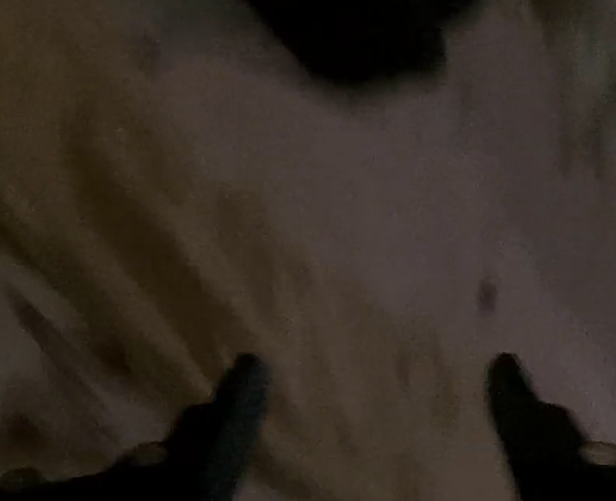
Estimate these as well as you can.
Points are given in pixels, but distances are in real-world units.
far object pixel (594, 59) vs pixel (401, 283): pixel (594, 59)
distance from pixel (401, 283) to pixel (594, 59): 20.9 inches
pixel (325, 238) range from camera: 9.7 inches
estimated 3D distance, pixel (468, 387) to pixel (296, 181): 6.3 inches
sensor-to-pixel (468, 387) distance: 10.7 inches
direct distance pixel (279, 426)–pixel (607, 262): 21.2 inches
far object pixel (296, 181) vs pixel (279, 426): pixel (296, 181)
